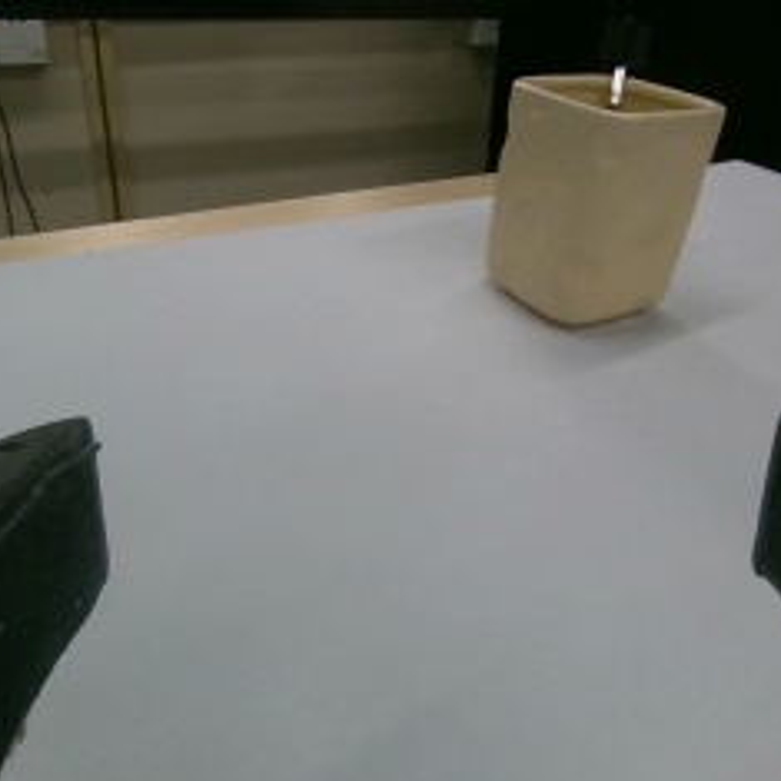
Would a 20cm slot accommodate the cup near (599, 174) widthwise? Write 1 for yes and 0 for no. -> 1
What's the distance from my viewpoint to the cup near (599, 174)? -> 32.4cm
